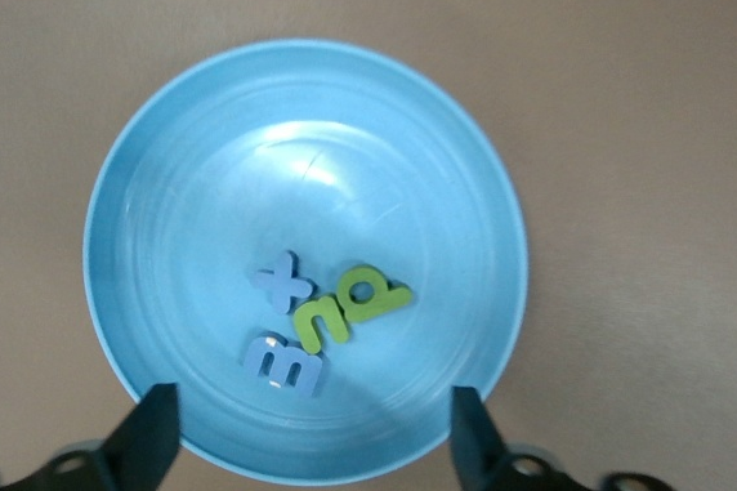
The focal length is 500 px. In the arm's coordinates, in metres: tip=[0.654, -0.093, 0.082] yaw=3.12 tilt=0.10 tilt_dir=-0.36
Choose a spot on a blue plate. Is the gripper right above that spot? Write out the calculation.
Blue plate: pixel (186, 144)
Going straight down, the gripper lands at: (338, 348)
Gap right in the image ≈ -0.069 m
Gap up in the image ≈ 0.099 m
Image right, in the arm's axes = (cos(yaw), sin(yaw)) = (cos(3.12), sin(3.12)) = (-1.000, 0.022)
Image up, in the arm's axes = (-sin(yaw), cos(yaw)) = (-0.022, -1.000)
Move = gap right × image right + gap up × image up = -0.069 × (-1.000, 0.022) + 0.099 × (-0.022, -1.000) = (0.067, -0.101) m
Goal = tip + move = (0.654, -0.093) + (0.067, -0.101) = (0.721, -0.194) m
Length of the move = √(0.067² + (-0.101)²) = 0.121 m
Lined up (within 0.02 m)? 0.121 ≥ 0.02, so no
